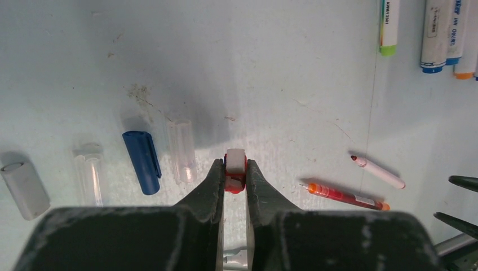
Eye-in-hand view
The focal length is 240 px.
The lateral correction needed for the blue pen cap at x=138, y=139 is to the left.
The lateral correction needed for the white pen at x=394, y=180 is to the right.
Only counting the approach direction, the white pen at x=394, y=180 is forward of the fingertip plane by 33 mm.
